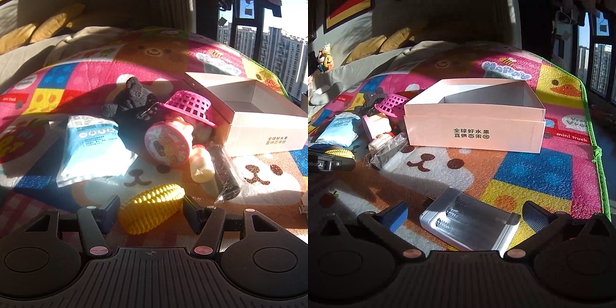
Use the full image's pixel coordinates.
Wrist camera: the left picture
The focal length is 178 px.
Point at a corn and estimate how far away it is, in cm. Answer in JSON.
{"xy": [152, 208], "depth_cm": 13.5}
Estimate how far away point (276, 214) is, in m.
0.152
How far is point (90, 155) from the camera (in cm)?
16.5
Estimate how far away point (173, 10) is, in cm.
71.6
